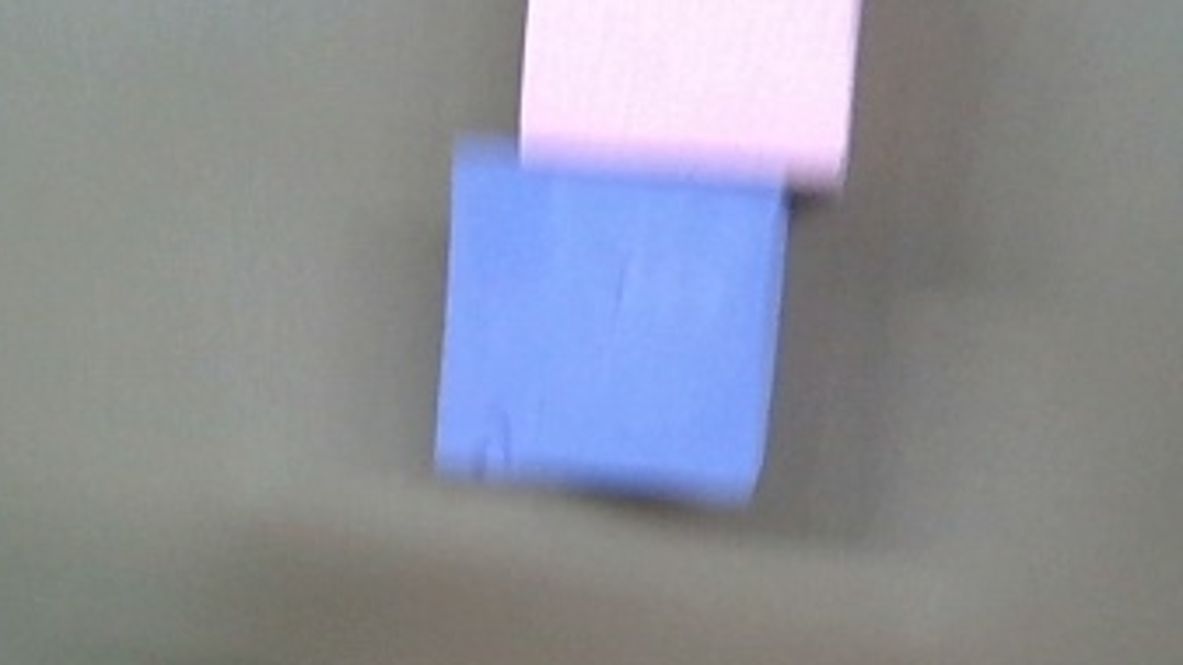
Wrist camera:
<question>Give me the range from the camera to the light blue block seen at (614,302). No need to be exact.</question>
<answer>It's roughly 25 centimetres from the lens.</answer>
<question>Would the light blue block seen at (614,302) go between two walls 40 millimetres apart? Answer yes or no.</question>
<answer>no</answer>
